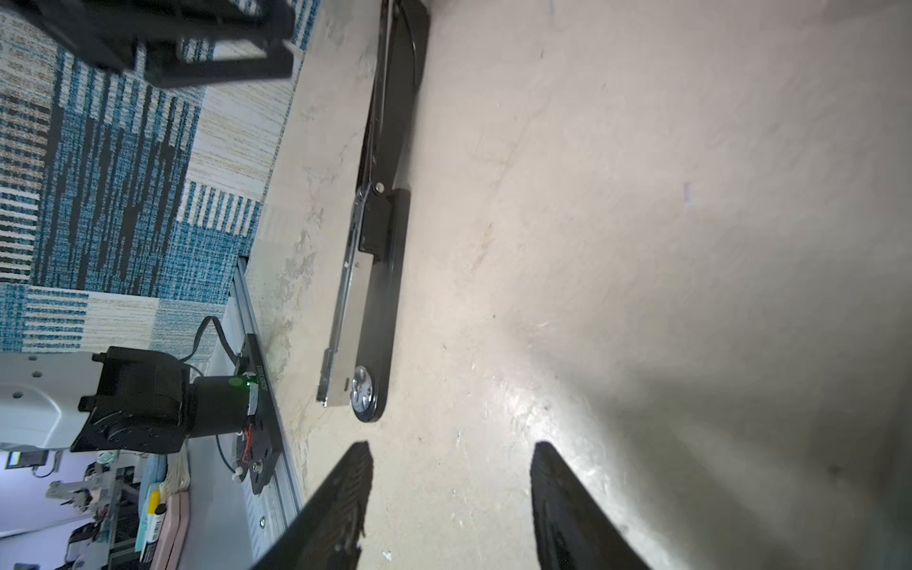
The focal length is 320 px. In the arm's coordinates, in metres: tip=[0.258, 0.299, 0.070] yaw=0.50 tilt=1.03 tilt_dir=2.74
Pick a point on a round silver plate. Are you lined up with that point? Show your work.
Round silver plate: pixel (362, 386)
Going straight down, the gripper lands at: (543, 438)
Error right in the image ≈ -0.130 m
Error up in the image ≈ 0.018 m
Image right, in the arm's axes = (cos(yaw), sin(yaw)) = (cos(0.50), sin(0.50)) = (0.878, 0.479)
Image up, in the arm's axes = (-sin(yaw), cos(yaw)) = (-0.479, 0.878)
Move = error right × image right + error up × image up = -0.130 × (0.878, 0.479) + 0.018 × (-0.479, 0.878) = (-0.123, -0.046) m
New position = tip + move = (0.258, 0.299) + (-0.123, -0.046) = (0.135, 0.253) m
Length of the move = √((-0.123)² + (-0.046)²) = 0.131 m
Lined up (within 0.02 m)? 0.131 ≥ 0.02, so no
